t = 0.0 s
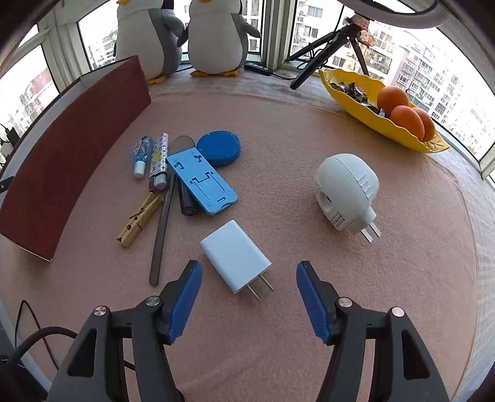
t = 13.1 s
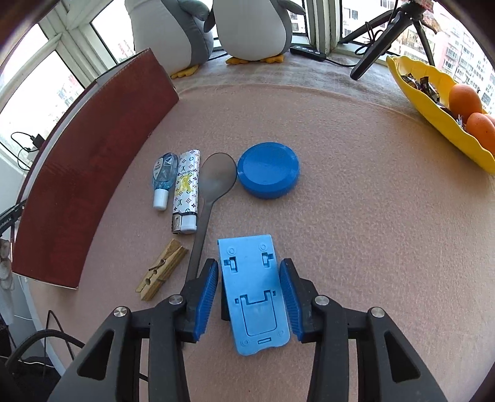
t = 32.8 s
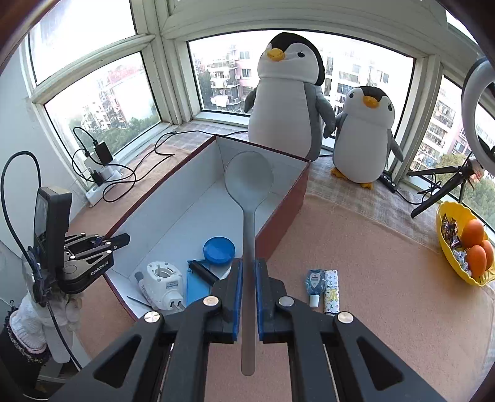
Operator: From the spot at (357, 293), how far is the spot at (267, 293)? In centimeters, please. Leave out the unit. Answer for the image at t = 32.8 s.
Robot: 23.8
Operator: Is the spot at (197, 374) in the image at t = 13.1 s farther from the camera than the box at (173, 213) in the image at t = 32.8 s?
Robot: No.
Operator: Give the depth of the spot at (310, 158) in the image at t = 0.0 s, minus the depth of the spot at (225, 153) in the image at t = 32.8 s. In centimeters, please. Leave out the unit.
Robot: -15.4
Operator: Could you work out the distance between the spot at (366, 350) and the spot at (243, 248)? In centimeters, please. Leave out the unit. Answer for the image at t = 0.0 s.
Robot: 15.3
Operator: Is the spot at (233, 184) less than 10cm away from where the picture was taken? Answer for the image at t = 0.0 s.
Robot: No.
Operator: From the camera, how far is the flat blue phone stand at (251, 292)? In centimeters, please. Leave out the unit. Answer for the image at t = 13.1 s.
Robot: 10.6
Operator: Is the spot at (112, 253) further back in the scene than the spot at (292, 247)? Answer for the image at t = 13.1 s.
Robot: Yes.
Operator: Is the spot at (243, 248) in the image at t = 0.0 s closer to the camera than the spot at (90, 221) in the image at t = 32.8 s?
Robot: Yes.
